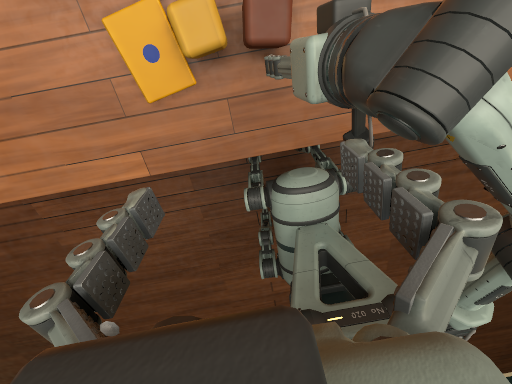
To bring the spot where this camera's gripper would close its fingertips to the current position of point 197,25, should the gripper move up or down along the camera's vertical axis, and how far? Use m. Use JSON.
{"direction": "up", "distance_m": 0.293}

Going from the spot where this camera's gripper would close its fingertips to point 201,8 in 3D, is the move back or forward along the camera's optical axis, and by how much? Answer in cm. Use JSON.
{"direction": "forward", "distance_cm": 27.1}

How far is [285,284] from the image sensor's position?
2033mm

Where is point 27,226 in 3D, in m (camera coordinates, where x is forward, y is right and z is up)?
(1.564, -1.492, -0.225)

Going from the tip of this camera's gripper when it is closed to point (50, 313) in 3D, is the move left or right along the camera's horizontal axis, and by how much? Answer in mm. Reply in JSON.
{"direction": "left", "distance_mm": 62}

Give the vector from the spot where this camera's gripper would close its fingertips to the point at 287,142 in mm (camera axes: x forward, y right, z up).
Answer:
(516, 93, 130)

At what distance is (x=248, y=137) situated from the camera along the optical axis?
649 millimetres

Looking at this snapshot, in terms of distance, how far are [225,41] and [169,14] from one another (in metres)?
0.104

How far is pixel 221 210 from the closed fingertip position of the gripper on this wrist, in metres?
1.500

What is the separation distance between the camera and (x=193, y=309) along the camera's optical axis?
2091mm

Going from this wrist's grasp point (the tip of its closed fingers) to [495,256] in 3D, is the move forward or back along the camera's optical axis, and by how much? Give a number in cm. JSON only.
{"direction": "forward", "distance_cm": 17.7}

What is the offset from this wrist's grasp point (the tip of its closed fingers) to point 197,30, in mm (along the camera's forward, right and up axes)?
(286, -101, 286)

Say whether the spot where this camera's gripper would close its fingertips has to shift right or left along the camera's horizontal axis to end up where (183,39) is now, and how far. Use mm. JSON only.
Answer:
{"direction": "left", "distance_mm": 128}

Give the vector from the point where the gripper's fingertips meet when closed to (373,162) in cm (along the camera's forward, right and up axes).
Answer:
(-3.6, 6.1, 0.7)

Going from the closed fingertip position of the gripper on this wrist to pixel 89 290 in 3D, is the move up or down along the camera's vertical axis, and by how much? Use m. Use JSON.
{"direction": "down", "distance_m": 0.044}

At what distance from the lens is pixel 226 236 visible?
173.6 centimetres

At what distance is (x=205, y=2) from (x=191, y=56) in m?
0.089

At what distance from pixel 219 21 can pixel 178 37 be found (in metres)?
0.081

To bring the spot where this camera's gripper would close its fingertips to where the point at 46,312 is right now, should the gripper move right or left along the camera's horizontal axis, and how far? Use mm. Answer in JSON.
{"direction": "left", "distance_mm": 63}

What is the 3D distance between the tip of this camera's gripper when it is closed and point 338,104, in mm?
120
